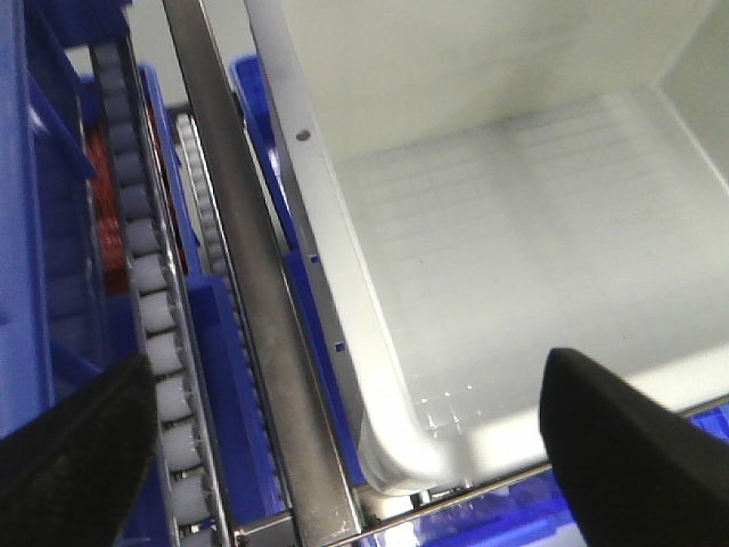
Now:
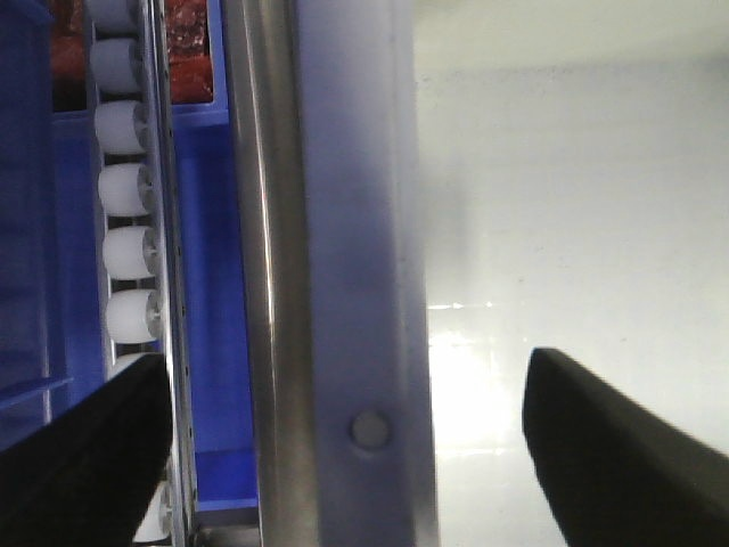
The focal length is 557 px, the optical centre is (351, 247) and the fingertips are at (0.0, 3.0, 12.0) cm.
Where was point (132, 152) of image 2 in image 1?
[159, 287]
